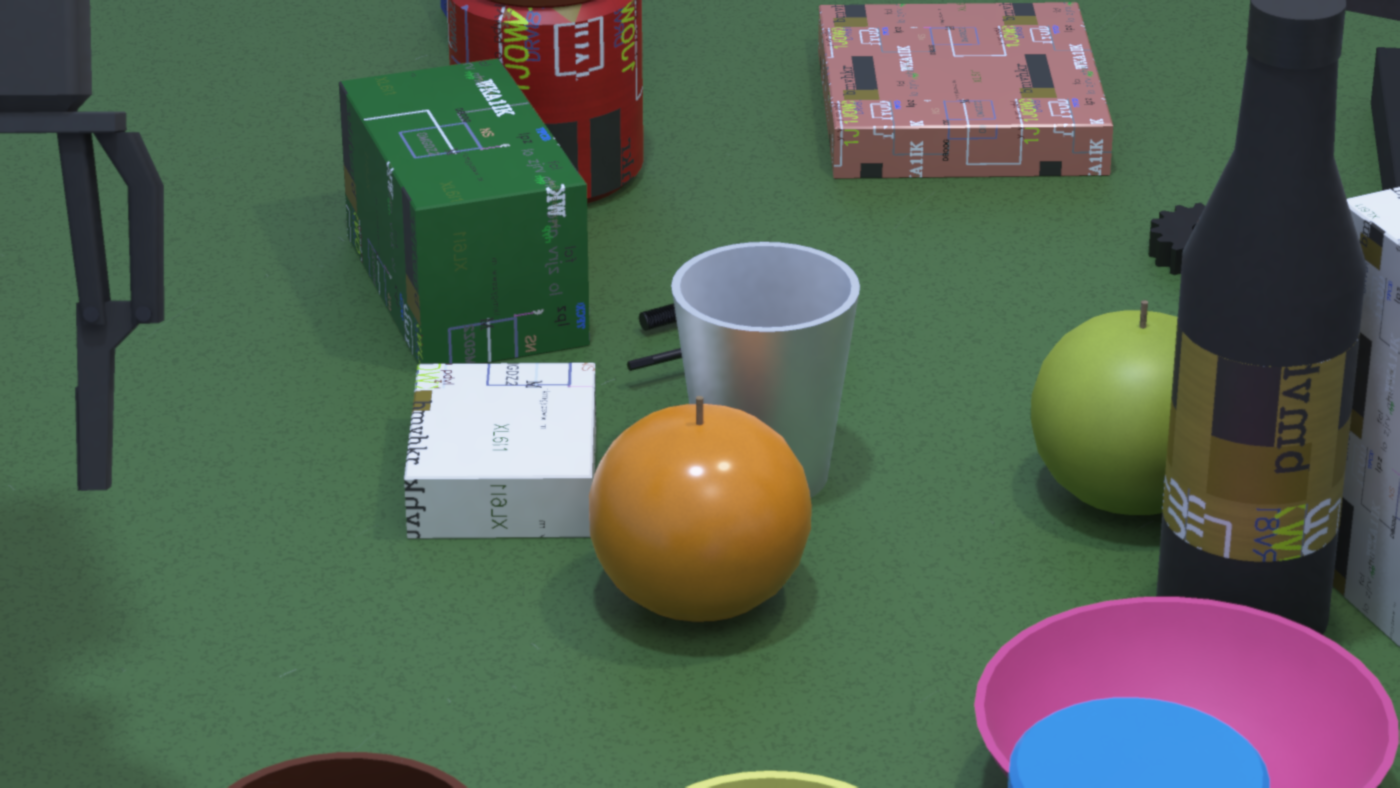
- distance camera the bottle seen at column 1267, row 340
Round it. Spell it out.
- Forty-four inches
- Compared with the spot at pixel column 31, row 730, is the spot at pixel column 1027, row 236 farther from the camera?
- Yes
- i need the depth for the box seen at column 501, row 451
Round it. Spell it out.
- Forty-nine inches
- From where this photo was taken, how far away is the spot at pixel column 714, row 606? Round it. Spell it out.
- Forty-six inches
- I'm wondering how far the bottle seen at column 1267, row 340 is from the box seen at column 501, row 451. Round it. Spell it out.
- Eleven inches
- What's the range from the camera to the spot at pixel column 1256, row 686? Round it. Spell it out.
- Forty-five inches
